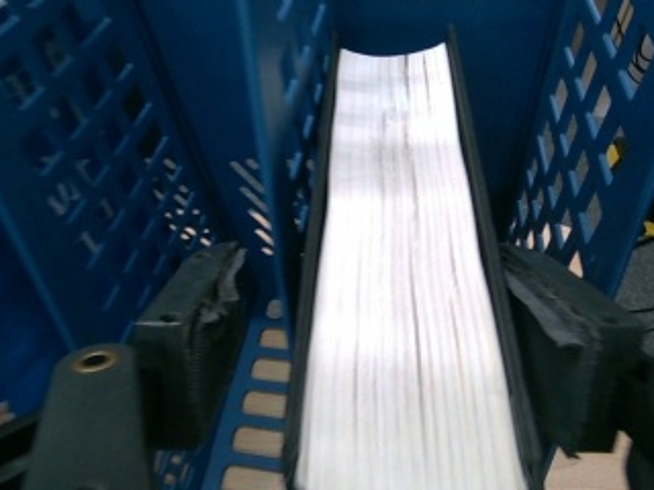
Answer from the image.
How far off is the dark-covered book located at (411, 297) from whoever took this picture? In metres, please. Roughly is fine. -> 0.08 metres
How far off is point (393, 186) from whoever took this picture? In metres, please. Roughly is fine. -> 0.09 metres
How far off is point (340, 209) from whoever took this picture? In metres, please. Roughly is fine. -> 0.09 metres
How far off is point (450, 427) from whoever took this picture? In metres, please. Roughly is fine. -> 0.07 metres
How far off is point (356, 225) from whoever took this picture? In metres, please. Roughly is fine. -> 0.09 metres
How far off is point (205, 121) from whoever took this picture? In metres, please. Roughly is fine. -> 0.22 metres
